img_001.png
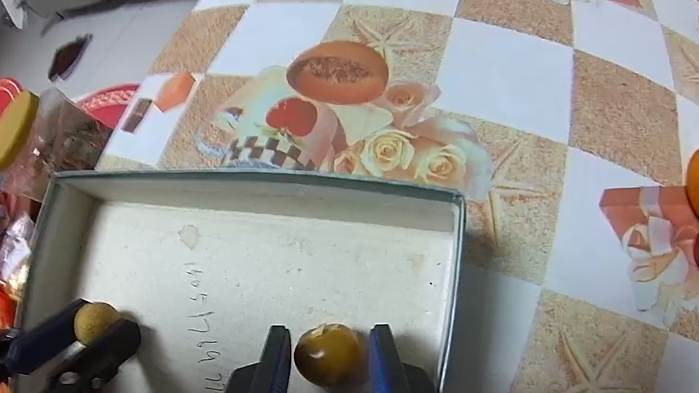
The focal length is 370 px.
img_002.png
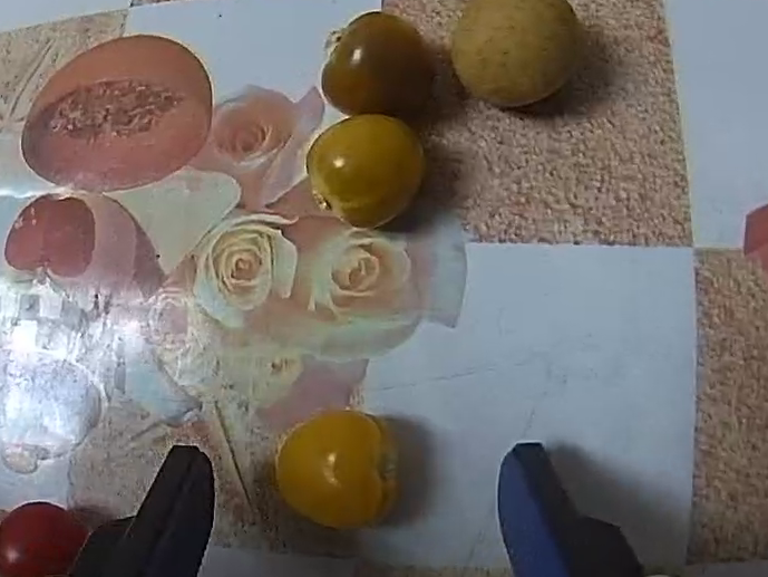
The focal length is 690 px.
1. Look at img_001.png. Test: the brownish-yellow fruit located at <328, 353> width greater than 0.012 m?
yes
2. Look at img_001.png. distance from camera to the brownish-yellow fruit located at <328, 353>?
0.112 m
